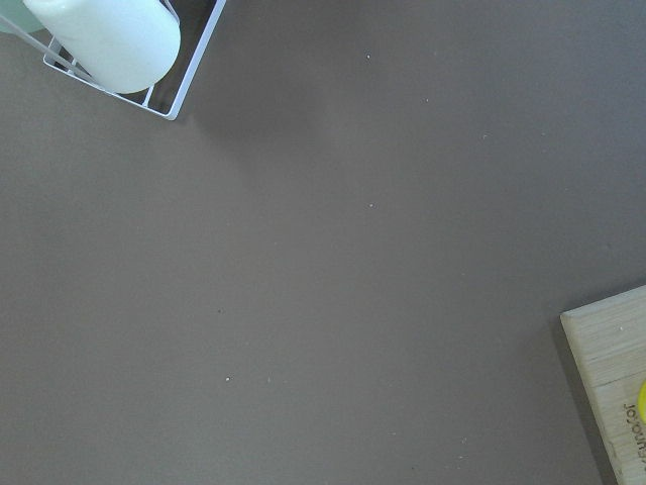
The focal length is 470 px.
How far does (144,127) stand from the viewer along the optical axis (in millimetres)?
437

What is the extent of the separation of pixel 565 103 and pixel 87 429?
526mm

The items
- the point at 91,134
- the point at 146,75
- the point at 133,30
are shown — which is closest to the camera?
the point at 133,30

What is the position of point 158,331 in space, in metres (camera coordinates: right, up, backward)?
(-0.151, -0.080, -0.432)

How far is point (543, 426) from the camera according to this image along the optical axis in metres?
0.411

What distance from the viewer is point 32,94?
44.3cm

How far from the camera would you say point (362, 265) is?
0.422 metres

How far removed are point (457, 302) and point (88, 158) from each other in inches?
14.37

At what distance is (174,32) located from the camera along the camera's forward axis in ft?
1.120

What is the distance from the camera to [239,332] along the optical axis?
42.8 centimetres

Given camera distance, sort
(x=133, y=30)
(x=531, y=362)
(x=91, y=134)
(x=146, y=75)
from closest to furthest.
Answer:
(x=133, y=30), (x=146, y=75), (x=531, y=362), (x=91, y=134)

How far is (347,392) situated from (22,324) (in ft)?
1.018

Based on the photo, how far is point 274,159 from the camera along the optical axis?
16.89 inches

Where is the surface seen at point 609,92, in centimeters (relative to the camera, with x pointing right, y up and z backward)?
(25.2, 13.5, -41.3)

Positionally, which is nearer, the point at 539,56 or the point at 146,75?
the point at 146,75

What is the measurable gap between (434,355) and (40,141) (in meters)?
0.415

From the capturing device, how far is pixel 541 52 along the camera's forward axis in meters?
0.417

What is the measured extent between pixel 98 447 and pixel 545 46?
54.5 cm

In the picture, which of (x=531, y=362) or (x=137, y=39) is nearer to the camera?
(x=137, y=39)

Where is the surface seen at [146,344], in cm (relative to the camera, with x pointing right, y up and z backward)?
(-16.3, -9.1, -43.3)

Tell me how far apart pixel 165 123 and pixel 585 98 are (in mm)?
380

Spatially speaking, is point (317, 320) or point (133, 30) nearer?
point (133, 30)

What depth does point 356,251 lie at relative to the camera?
423mm
